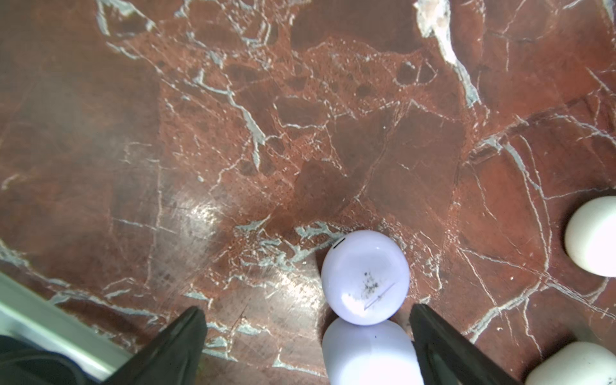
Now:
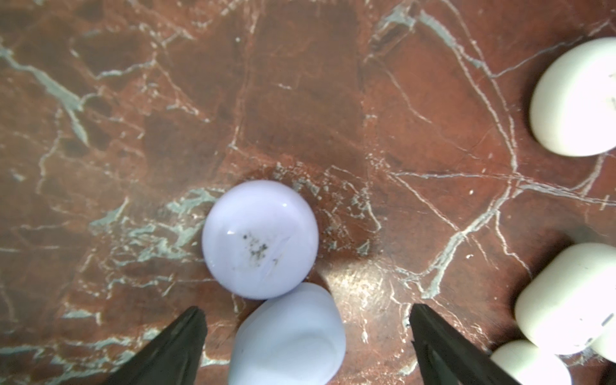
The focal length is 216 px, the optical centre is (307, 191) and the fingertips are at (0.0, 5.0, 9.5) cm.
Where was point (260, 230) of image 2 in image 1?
[377, 272]
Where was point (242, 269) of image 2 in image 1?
[355, 297]
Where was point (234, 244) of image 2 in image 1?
[356, 277]
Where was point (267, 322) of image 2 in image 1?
[356, 344]
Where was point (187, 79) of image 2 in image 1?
[342, 144]
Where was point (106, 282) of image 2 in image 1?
[228, 276]
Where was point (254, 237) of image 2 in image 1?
[371, 276]
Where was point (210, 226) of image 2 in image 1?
[338, 257]
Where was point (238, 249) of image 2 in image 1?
[357, 281]
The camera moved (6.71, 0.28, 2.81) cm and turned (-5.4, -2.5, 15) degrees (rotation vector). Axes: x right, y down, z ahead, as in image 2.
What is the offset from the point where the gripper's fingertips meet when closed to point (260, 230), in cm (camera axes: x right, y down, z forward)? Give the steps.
Same point in image 1: (377, 272)
Lens distortion: small
Without the rotation = (377, 272) rotated by (5.4, 2.5, -15) degrees = (401, 229)
Disparity in x = 401 - 260 = 141 px
Pixels from centre = 401 - 307 = 94 px
Depth = (focal length * move right - pixels from centre * move ahead) / disparity = (216 * 6.71 - 94 * 2.81) / 141 = (1449.36 - 264.14) / 141 = 1185.22 / 141 = 8.4 cm
Right of the camera = (x - centre x) * depth / focal length = (260 - 307) * 8.4 / 216 = -1.8 cm
Down from the camera = (y - centre y) * depth / focal length = (230 - 191) * 8.4 / 216 = 1.5 cm
From the fingertips = (right, down, depth) - fingertips = (-1.8, 1.5, 8.4) - (0.0, 5.0, 9.5) = (-1.8, -3.5, -1.1) cm
Between the fingers? no
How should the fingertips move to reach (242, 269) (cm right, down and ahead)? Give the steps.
Same point in image 1: (355, 297)
Lens distortion: small
Without the rotation = (355, 297) rotated by (5.4, 2.5, -15) degrees = (386, 258)
Disparity in x = 386 - 242 = 144 px
Pixels from centre = 386 - 307 = 79 px
Depth = (focal length * move right - pixels from centre * move ahead) / disparity = (216 * 6.71 - 79 * 2.81) / 144 = (1449.36 - 221.99) / 144 = 1227.37 / 144 = 8.5 cm
Right of the camera ≈ -2.6 cm
Down from the camera ≈ 2.9 cm
From the fingertips = (right, down, depth) - fingertips = (-2.6, 2.9, 8.5) - (0.0, 5.0, 9.5) = (-2.6, -2.1, -1.0) cm
Between the fingers? no
